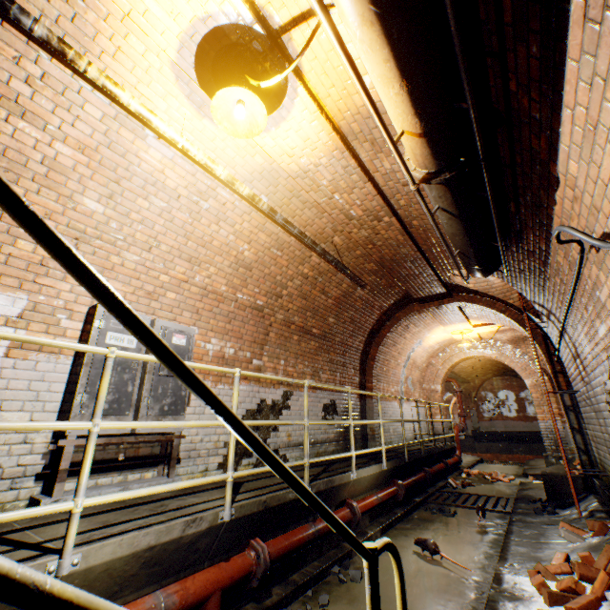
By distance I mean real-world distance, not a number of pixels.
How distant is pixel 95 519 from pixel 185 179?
350 cm

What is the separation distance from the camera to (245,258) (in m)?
4.86

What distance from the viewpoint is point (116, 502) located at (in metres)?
2.96

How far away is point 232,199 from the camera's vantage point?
13.7 feet

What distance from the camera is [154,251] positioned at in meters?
3.89

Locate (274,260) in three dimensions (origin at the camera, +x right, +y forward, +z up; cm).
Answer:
(-52, 524, 76)

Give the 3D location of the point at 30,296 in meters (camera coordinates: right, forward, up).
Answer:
(-2.70, 3.00, 0.08)

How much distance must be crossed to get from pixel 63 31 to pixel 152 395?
3429 millimetres

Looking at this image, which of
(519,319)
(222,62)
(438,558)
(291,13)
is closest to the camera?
(291,13)

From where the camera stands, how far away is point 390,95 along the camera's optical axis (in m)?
1.90

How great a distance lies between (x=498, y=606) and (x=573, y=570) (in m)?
1.11

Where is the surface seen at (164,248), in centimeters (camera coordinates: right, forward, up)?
(-183, 397, 74)

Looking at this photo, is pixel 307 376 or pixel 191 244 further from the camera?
pixel 307 376

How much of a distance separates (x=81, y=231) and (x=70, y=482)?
257 centimetres

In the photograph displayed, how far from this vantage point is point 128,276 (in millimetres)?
3721

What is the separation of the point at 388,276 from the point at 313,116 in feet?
14.6

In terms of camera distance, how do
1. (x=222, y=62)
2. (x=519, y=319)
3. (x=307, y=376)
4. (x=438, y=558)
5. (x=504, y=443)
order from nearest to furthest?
1. (x=222, y=62)
2. (x=438, y=558)
3. (x=307, y=376)
4. (x=519, y=319)
5. (x=504, y=443)

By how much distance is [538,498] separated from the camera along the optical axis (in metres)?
6.26

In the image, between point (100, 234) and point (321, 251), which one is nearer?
point (100, 234)

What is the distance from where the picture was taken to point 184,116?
10.6ft

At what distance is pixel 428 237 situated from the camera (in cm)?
550

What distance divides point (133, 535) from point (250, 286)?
3582 mm

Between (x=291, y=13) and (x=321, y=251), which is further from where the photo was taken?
(x=321, y=251)
